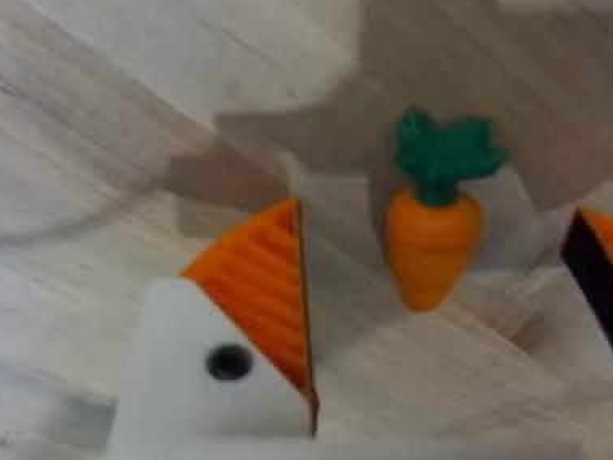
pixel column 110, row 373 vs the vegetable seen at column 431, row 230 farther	Pixel column 110, row 373
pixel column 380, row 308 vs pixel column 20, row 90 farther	Pixel column 380, row 308
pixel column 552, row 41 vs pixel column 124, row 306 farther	Pixel column 124, row 306
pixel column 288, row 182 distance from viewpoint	7.5 in
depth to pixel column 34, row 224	7.5 in
